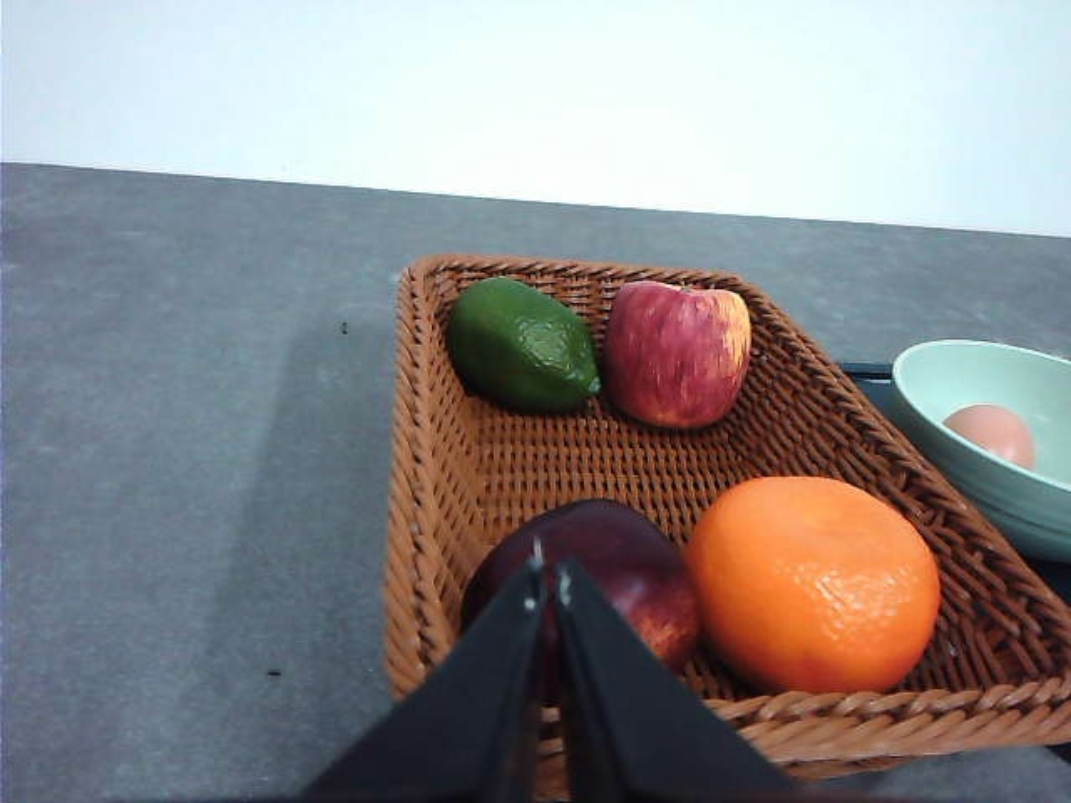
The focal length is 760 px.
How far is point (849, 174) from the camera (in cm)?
75.7
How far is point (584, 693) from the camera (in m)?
0.087
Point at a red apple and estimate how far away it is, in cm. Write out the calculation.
Pixel: (678, 342)
Edges: (603, 347), (747, 365)
Apparent span = √((747 − 603)² + (365 − 347)²) = 145 px
Real span ≈ 6.8 cm
Distance from the camera = focal length × real span / apparent span = 760 × 6.8 / 145 = 35.6 cm
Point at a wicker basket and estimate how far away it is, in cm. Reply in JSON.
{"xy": [477, 467], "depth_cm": 33.3}
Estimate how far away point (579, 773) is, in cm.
9.5
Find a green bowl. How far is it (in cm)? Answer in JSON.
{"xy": [942, 377], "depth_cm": 39.3}
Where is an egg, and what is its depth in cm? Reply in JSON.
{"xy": [994, 427], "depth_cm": 35.7}
